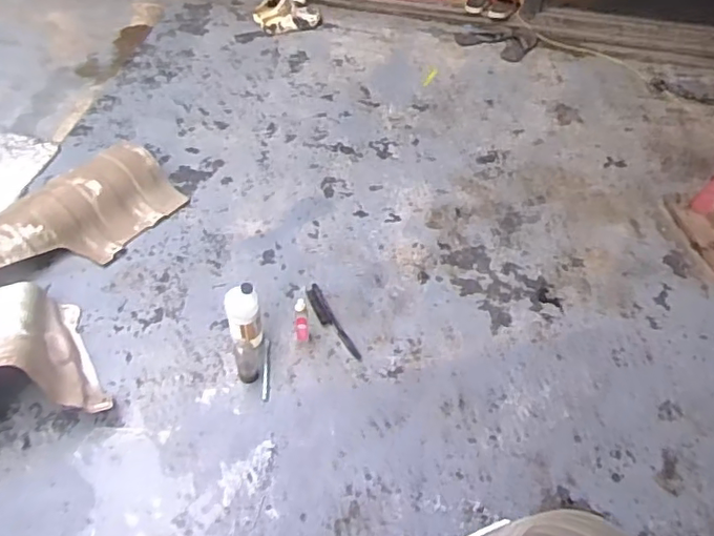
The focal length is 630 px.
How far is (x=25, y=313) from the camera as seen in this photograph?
1693mm

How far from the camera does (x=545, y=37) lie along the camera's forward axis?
260.2cm

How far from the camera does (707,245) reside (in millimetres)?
1886

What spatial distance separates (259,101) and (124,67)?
57.8cm

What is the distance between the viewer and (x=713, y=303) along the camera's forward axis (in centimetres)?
176.3

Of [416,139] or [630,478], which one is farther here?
[416,139]

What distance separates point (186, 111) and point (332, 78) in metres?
0.577

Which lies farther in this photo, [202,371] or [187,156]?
[187,156]

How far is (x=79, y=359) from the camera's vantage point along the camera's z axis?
1.613 meters

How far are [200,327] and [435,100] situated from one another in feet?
4.135

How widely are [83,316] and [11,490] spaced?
1.571ft

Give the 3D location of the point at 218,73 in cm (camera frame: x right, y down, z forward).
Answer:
(-54.1, -76.3, 245.9)

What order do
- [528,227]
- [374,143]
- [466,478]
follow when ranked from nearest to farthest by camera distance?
[466,478] < [528,227] < [374,143]

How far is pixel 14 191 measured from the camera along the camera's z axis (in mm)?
2156

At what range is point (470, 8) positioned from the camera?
2.730m

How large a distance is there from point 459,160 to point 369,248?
504 mm

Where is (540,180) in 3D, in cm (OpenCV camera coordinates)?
(60.8, -29.1, 208.1)

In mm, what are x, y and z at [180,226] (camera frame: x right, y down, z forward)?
(-546, -128, 1936)

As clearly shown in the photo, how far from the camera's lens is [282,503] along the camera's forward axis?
4.643ft

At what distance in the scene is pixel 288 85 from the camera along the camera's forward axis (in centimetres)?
242.2

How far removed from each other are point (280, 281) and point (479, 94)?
3.741ft

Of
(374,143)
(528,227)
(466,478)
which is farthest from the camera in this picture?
(374,143)

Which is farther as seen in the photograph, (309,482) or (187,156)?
(187,156)
